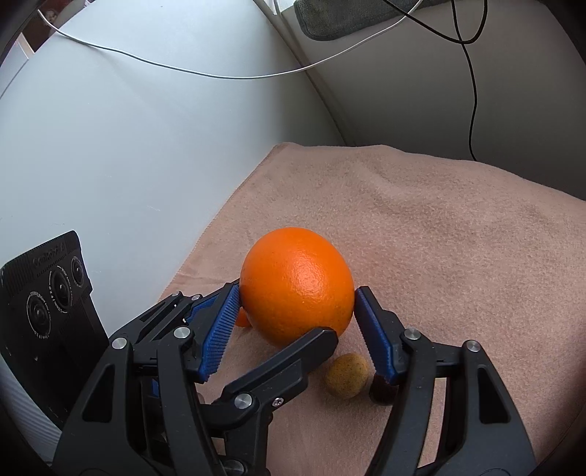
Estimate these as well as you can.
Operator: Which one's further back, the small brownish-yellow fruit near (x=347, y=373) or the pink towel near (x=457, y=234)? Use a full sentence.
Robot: Ranking the small brownish-yellow fruit near (x=347, y=373) and the pink towel near (x=457, y=234) by depth, the farther comes out as the pink towel.
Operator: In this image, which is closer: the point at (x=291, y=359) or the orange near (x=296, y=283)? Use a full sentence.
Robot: The nearer to the camera, of the point at (x=291, y=359) and the orange near (x=296, y=283), is the point at (x=291, y=359).
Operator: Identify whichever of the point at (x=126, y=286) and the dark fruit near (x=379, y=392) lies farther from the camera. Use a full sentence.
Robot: As for the point at (x=126, y=286) and the dark fruit near (x=379, y=392), the farther away is the point at (x=126, y=286).
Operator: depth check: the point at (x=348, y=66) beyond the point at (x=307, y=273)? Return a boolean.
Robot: true
